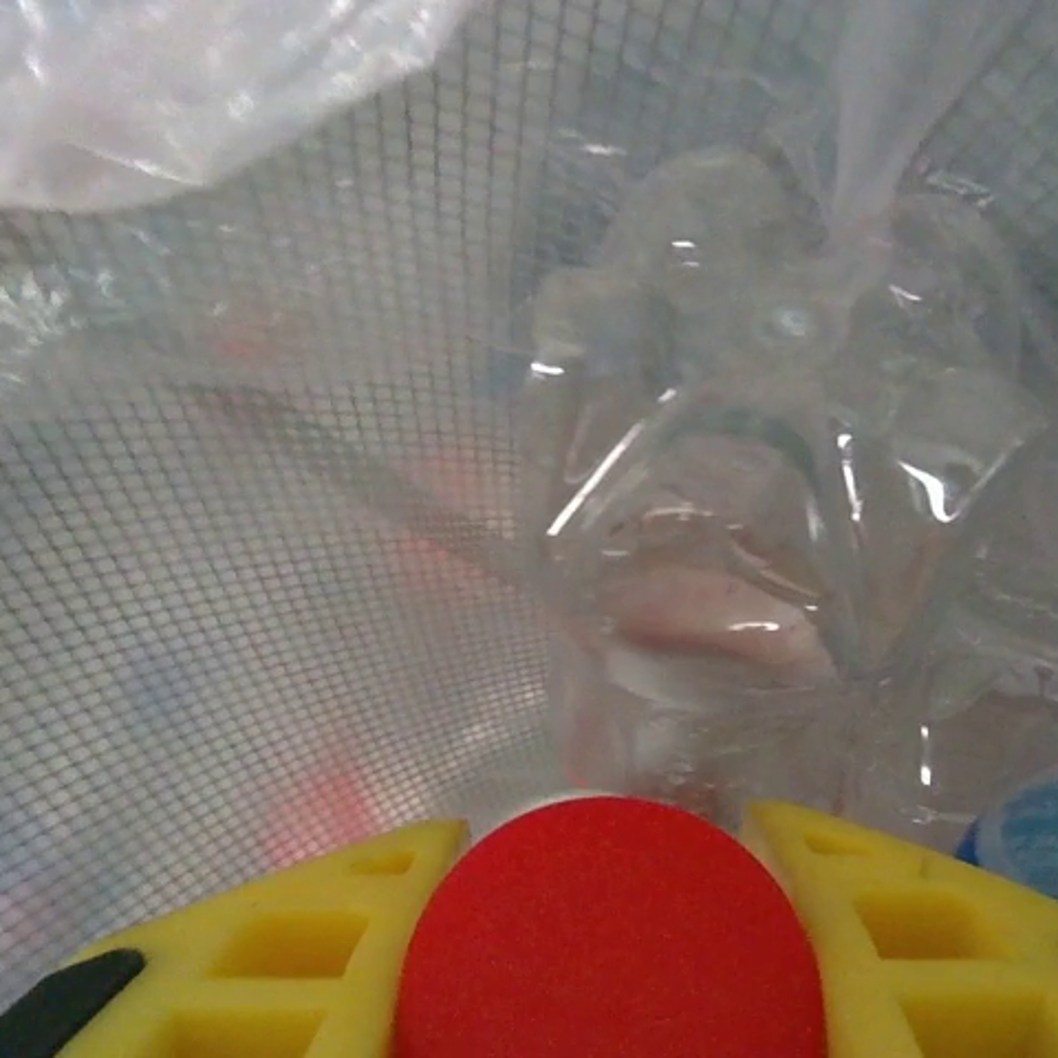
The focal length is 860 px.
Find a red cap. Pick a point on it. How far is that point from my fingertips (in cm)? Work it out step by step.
Where the fingertips would meet: at (605, 855), depth ≈ 9.3 cm
Red cap: at (605, 970), depth ≈ 6.0 cm
Forward = object depth - fingertip depth = 6.0 - 9.3 = -3.3 cm
Right of the fingertips ≈ 0.0 cm
Down from the fingertips ≈ -0.4 cm
Distance = √(forward² + right² + down²) = √((-3.3)² + 0.0² + (-0.4)²) = 3.3 cm
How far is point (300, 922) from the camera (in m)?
0.070
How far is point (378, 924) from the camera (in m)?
0.068
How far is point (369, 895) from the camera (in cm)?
7.2
